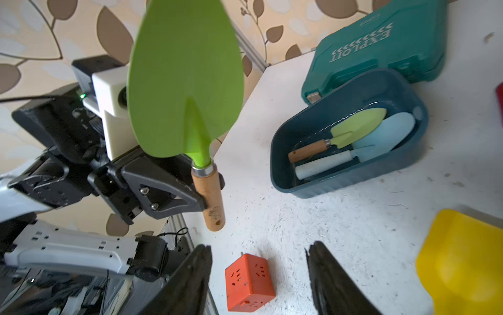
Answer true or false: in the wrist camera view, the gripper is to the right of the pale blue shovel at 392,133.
false
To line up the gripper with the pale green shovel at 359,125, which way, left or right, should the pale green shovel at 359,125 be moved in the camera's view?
left
